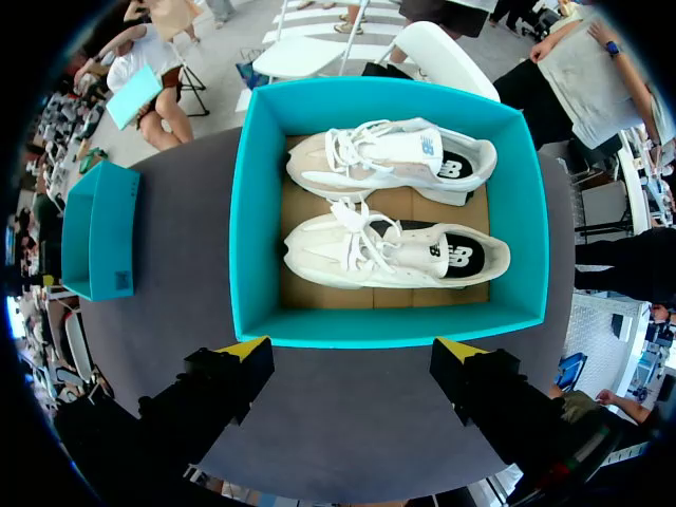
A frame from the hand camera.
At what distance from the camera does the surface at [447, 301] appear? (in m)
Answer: I'd say 0.334 m.
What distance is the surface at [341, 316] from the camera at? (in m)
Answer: It's about 0.289 m away.
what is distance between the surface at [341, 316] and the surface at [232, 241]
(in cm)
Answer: My estimate is 16.7 cm.
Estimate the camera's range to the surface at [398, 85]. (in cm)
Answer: It's 20.0 cm away.
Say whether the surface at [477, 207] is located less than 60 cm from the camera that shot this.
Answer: yep
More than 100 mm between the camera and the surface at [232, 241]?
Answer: yep
